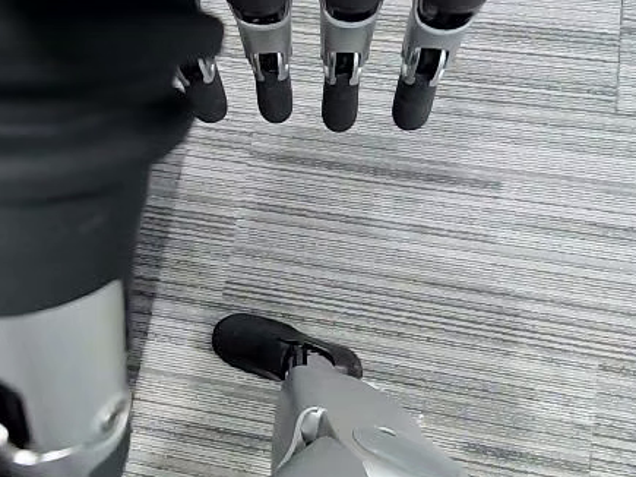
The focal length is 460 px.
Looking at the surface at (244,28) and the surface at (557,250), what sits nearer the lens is the surface at (244,28).
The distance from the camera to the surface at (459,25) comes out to 137mm.
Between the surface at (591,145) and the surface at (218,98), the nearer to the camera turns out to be the surface at (218,98).
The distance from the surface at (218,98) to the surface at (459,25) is 97mm.
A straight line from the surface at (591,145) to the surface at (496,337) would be 263mm long.
